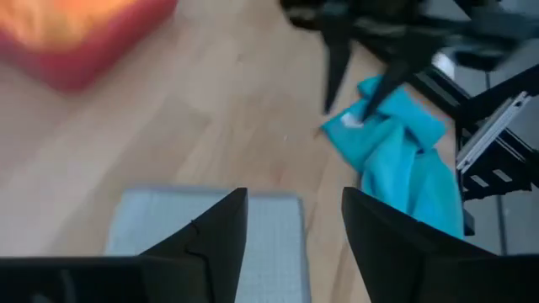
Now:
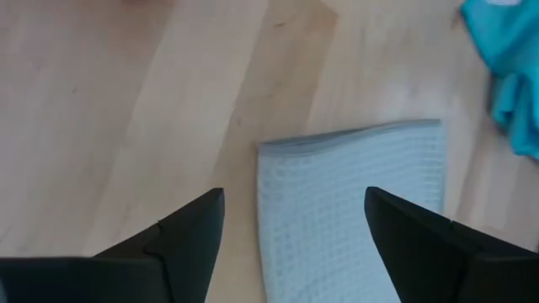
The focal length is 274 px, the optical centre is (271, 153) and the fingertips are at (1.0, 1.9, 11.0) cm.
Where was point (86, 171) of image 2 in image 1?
out of view
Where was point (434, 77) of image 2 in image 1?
[298, 168]
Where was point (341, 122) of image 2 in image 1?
[207, 182]
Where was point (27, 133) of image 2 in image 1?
out of view
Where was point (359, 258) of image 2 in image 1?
out of view
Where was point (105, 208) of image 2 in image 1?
out of view
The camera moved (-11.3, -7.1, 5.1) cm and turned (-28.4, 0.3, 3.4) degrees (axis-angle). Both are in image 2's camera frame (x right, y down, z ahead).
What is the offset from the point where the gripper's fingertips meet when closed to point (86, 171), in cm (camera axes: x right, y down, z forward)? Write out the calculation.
In image 1: out of view, so can't triangulate
Depth by eye ≈ 12.5 cm
Right of the camera ≈ -8.6 cm
Down from the camera ≈ 0.8 cm
From the fingertips = (right, down, depth) - fingertips = (-8.6, 0.8, 12.5) - (1.0, 1.9, 11.0) = (-9.6, -1.1, 1.5) cm
If I closed now, would that point be between the fingertips? no
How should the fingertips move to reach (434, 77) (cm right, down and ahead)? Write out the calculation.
In image 1: (298, 168)
Lens distortion: small
Without the rotation = (298, 168) rotated by (28.4, -0.3, -3.4) degrees = (296, 22)
Parallax in x = 296 - 434 = -138 px
Pixels from centre = 296 - 271 = 25 px
Depth = (focal length × move right - pixels from centre × move ahead) / parallax = (274 × (-11.3) - 25 × 5.1) / (-138) = (-3096.2 - 127.5) / (-138) = -3223.7 / (-138) = 23.4 cm
Right of the camera ≈ 14.1 cm
Down from the camera ≈ -6.6 cm
From the fingertips = (right, down, depth) - fingertips = (14.1, -6.6, 23.4) - (1.0, 1.9, 11.0) = (13.1, -8.5, 12.4) cm
If I closed now, would that point be between the fingertips? no
